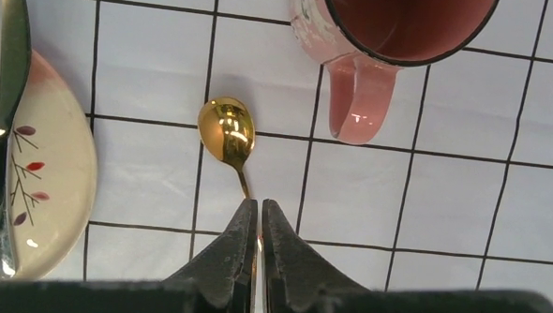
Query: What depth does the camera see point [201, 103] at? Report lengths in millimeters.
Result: About 299 mm.
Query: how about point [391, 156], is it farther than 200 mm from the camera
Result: Yes.
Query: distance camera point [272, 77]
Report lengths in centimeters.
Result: About 30.1 cm.
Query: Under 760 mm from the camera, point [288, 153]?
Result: Yes.
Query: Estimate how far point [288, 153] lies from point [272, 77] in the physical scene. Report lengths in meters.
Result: About 0.059 m.
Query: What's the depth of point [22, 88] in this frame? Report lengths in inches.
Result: About 10.7 in.
